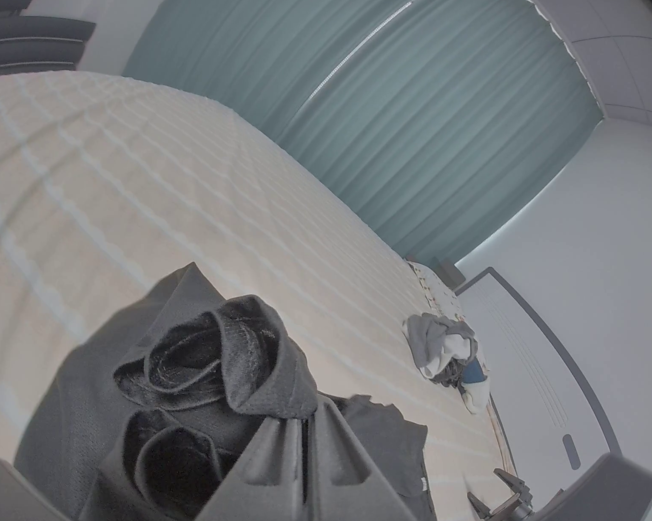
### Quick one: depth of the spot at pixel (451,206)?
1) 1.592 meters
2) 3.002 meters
1) 1.592 meters

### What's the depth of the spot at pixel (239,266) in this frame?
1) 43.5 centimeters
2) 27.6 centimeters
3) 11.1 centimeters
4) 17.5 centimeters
2) 27.6 centimeters

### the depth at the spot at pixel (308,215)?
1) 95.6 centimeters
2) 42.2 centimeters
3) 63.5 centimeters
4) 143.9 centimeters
3) 63.5 centimeters

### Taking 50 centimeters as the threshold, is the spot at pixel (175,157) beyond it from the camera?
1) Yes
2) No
2) No

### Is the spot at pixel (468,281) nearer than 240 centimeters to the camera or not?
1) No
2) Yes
2) Yes

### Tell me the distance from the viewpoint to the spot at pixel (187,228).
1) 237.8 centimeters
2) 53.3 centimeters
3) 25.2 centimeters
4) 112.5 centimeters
3) 25.2 centimeters

